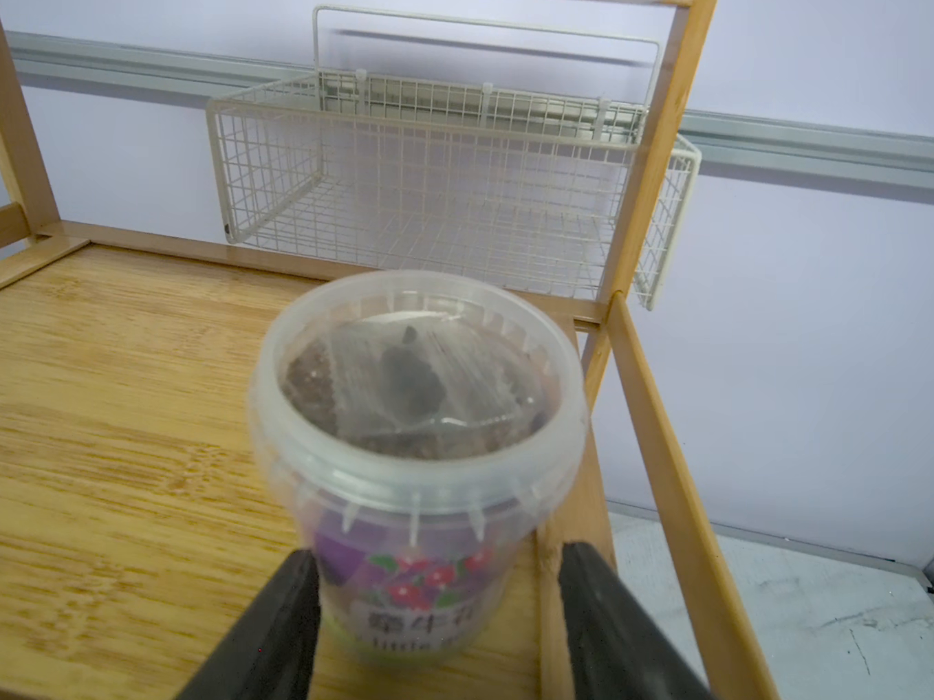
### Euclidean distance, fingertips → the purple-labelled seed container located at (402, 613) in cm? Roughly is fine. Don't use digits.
One centimetre.

